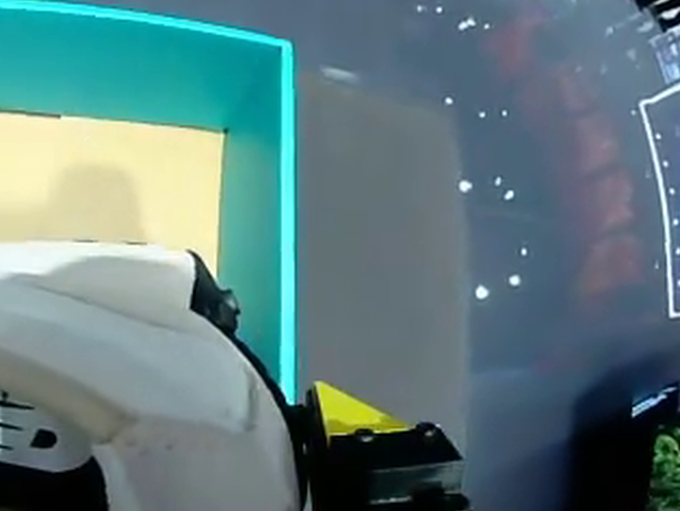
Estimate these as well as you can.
How far apart are the spot at <269, 191> and the spot at <328, 258> in real space, point to point?
163 mm
Which is nearest the camera out of the spot at <544, 243> and the spot at <328, 258>?
the spot at <328, 258>
Depth to the spot at <406, 254>, please.
471 mm
Find the real distance, not the image one, between the spot at <152, 55> and the spot at <471, 92>.
445 mm
Which one's further back, the spot at <471, 92> or the spot at <152, 55>?
the spot at <471, 92>
Depth of the spot at <367, 273> from the viewer?
444 mm
Based on this photo, what's the distance between the spot at <544, 243> and the spot at <367, 273>?
307 mm
